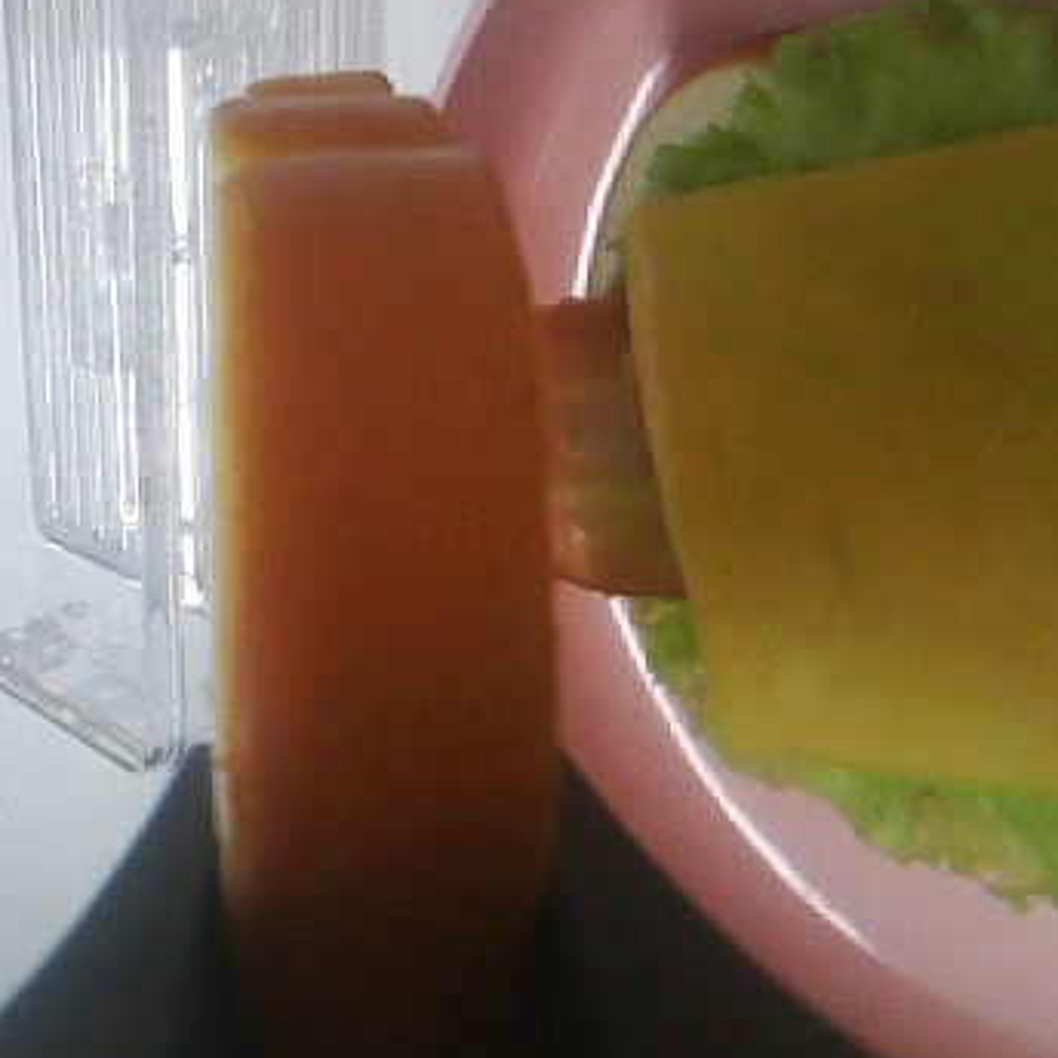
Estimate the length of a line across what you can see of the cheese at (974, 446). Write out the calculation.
Physical size ≈ 8.1 cm
Edges: (974, 143), (974, 779)
Size in pixels = 779 - 143 = 636 px
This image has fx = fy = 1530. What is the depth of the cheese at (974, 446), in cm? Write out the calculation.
Depth = focal length · physical size / size in pixels = 1530 · 8.1 / 636 = 19.5 cm
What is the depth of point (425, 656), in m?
0.084
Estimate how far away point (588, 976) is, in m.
0.082
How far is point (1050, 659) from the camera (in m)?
0.185
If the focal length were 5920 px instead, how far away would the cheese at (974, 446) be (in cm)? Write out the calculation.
Depth = focal length · physical size / size in pixels = 5920 · 8.1 / 636 = 75.4 cm
